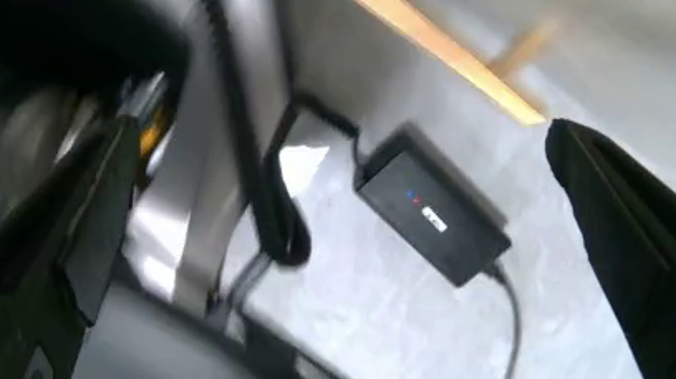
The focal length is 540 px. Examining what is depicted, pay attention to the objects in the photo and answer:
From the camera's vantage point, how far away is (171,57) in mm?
408

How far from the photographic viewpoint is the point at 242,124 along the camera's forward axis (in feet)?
1.42

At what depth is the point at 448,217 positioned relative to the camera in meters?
0.73

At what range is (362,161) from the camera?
69.7cm

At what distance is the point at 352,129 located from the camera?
682 millimetres
